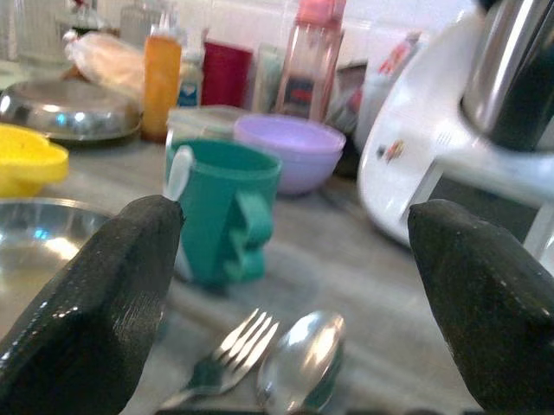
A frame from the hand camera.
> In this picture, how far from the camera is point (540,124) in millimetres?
about 322 mm
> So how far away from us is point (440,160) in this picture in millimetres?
about 364 mm
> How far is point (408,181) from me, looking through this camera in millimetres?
about 364 mm
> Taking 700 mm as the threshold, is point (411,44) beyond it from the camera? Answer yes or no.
no
